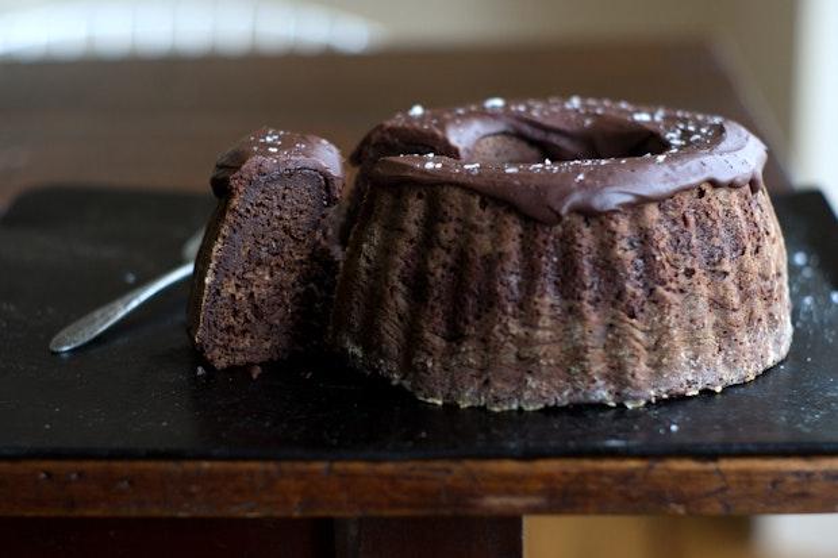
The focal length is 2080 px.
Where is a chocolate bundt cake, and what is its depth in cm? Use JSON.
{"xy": [562, 256], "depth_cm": 95.0}
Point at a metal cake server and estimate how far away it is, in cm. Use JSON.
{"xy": [125, 303], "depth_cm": 109.0}
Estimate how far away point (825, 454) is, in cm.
90.9
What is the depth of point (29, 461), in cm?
92.0
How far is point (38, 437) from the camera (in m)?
0.936
